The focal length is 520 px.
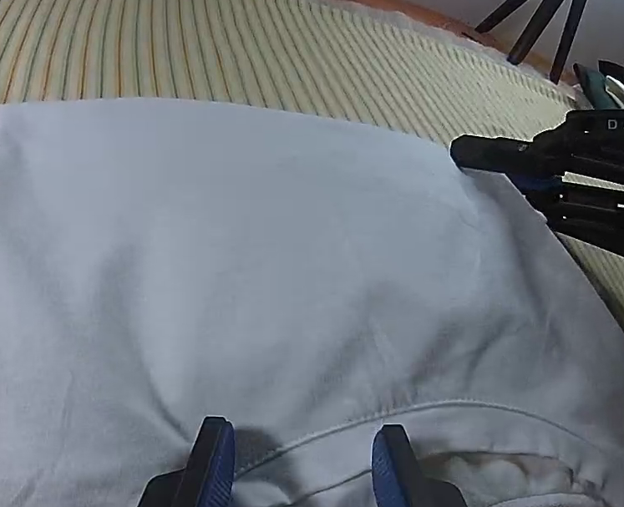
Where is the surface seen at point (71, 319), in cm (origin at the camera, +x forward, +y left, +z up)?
(11.9, 6.0, -1.6)

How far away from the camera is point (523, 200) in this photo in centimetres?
23.5

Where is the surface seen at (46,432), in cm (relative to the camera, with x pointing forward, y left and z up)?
(9.7, 5.8, -3.8)

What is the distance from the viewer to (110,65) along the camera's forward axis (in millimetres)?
226

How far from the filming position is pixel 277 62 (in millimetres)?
280

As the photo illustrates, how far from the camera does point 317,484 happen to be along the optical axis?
0.111 meters

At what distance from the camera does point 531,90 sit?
45.2 cm

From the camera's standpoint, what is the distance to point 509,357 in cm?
16.1

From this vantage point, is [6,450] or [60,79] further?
[60,79]

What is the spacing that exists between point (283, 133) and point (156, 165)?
57mm

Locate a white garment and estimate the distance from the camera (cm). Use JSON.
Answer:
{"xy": [205, 265], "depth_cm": 14.6}

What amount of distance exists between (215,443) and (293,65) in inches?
9.35

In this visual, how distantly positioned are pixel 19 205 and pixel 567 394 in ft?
0.624

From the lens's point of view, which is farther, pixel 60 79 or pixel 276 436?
pixel 60 79

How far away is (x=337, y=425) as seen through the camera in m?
0.125

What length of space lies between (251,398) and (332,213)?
0.076 meters

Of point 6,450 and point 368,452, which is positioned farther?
point 368,452

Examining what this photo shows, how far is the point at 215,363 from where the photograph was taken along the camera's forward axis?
0.127 m
